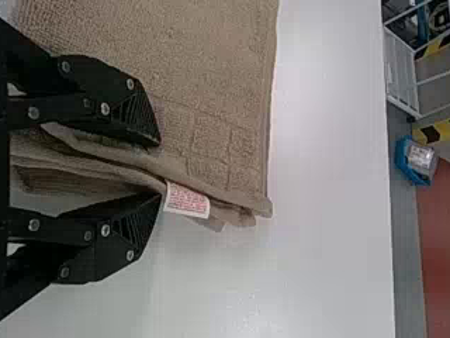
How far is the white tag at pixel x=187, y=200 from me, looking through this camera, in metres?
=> 0.19
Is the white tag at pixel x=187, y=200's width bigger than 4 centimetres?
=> No
